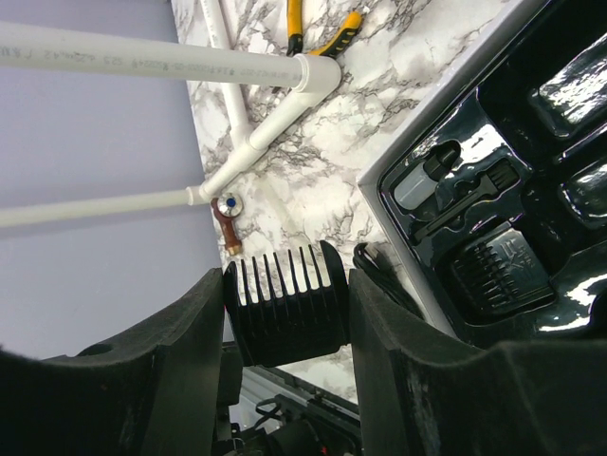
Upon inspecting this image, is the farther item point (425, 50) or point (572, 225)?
point (425, 50)

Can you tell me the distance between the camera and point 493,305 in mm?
225

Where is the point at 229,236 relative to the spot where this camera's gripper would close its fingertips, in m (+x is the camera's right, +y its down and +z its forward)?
(-0.121, -0.010, 0.465)

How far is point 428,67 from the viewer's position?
0.937 feet

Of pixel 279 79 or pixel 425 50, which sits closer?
pixel 425 50

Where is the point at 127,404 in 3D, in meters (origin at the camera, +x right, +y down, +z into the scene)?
(-0.027, 0.027, 0.056)

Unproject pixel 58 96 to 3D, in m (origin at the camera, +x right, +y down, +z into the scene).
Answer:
(-0.428, -0.230, 0.635)

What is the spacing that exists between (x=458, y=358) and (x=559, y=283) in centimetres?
16.3

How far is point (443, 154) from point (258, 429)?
43.2 cm

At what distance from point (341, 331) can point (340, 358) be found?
1.083ft

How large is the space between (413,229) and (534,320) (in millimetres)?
90

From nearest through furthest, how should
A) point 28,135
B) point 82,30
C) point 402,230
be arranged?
point 402,230, point 28,135, point 82,30

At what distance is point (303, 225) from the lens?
0.464 metres

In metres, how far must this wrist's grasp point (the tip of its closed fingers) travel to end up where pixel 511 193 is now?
0.136

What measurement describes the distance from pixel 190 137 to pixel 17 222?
338 millimetres

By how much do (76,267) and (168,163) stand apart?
0.811 ft

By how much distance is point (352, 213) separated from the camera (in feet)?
1.269

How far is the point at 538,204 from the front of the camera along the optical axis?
19.7 cm

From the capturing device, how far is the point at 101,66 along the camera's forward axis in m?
0.245

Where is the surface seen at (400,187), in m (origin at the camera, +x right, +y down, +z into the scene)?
(0.066, -0.030, 0.260)

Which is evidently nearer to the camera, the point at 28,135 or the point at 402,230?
the point at 402,230

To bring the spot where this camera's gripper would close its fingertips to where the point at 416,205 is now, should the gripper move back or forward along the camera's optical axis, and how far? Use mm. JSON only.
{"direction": "forward", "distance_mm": 104}

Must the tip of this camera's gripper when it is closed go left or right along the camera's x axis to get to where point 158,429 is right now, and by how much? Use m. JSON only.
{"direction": "left", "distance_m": 0.021}

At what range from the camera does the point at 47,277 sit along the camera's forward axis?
1.988ft

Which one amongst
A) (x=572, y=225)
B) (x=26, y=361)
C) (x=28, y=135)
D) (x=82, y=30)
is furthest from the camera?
(x=82, y=30)

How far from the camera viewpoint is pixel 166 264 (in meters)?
0.710

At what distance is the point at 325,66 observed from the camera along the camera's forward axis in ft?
1.119
